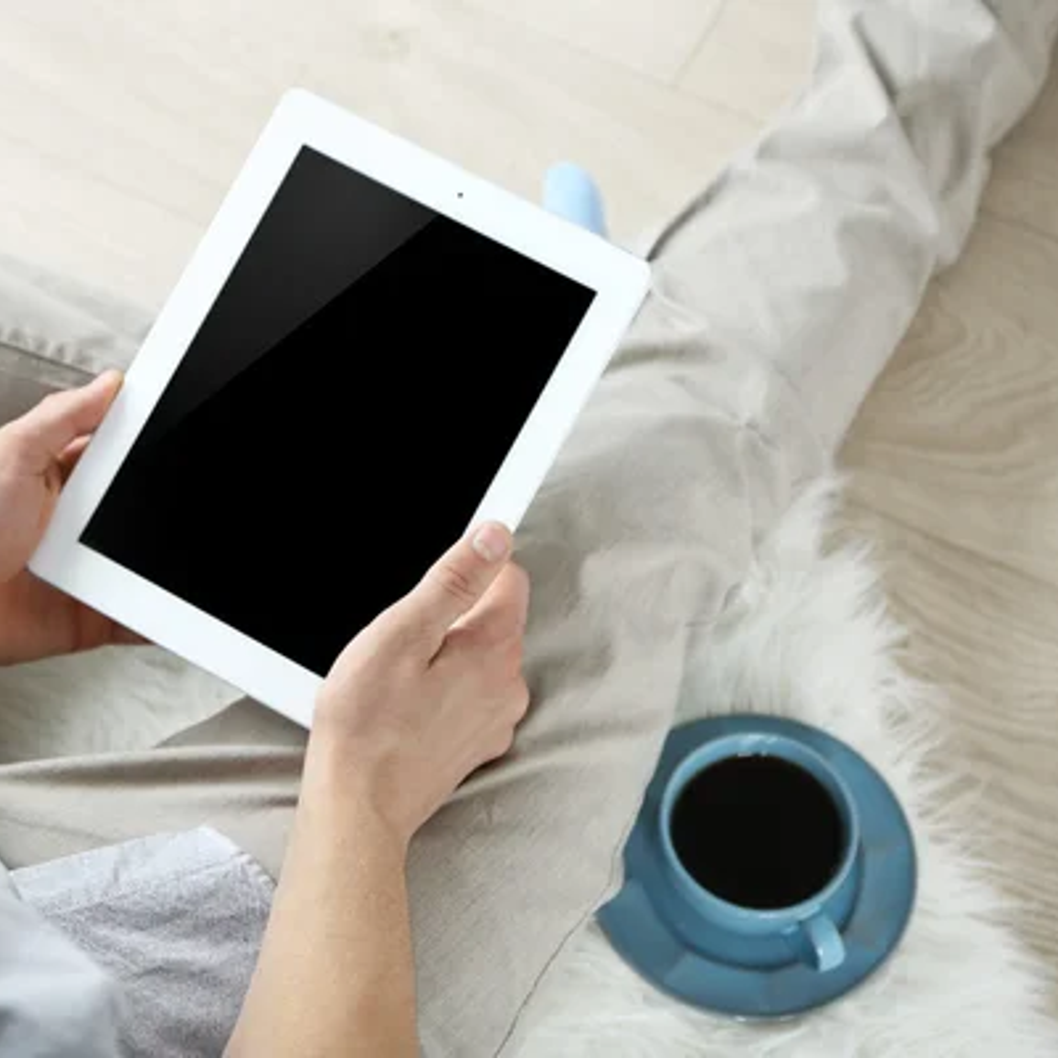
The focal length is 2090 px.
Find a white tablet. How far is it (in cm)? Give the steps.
Location: (334, 400)
Opposite edges: (133, 628), (519, 120)
Size in the image = √((519 - 133)² + (628 - 120)²) = 638 px
Real size ≈ 26.7 cm
Depth = focal length × real size / size in the image = 2090 × 26.7 / 638 = 87.5 cm
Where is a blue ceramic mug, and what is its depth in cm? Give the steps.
Location: (768, 924)
Opposite edges: (733, 736), (789, 961)
Size in the image = √((789 - 733)² + (961 - 736)²) = 232 px
Real size ≈ 10.4 cm
Depth = focal length × real size / size in the image = 2090 × 10.4 / 232 = 93.7 cm
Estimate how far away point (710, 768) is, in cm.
95.0
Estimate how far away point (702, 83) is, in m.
1.187
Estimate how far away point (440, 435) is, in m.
0.870
